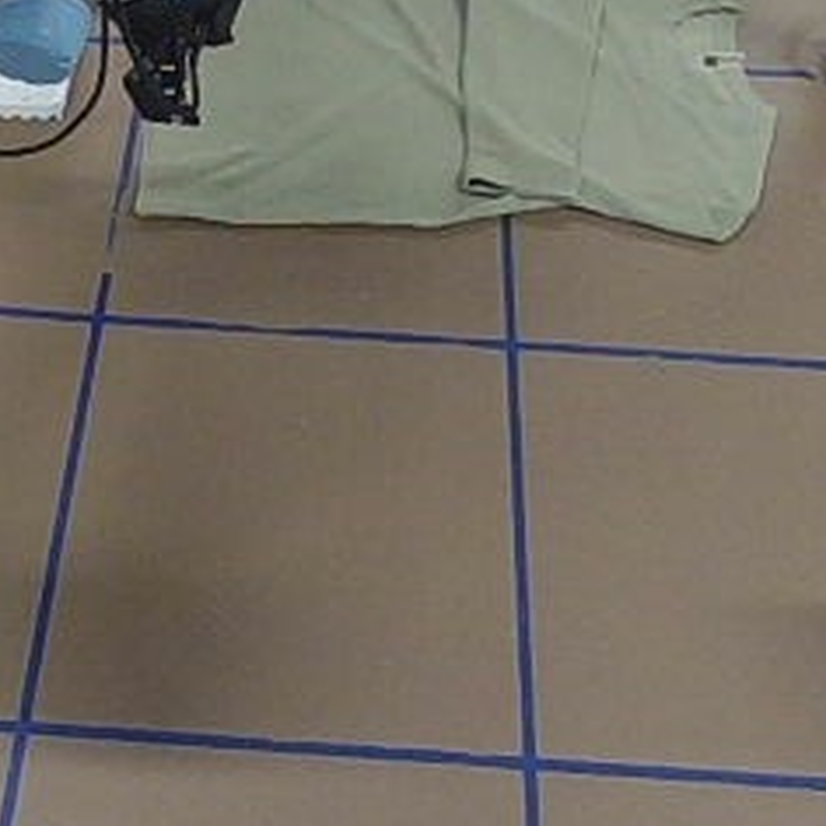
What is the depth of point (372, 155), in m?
1.38
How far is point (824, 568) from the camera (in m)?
1.10
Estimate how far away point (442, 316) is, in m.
1.26
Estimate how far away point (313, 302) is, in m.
1.26
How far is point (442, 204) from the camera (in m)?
1.34
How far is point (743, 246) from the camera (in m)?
1.31
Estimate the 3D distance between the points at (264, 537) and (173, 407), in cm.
15.8
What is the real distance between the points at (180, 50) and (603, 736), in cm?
67.7
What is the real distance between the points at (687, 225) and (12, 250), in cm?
68.2
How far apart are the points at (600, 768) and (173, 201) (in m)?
0.68
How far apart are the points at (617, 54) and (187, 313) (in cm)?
60.0
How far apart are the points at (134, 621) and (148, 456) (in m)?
0.16
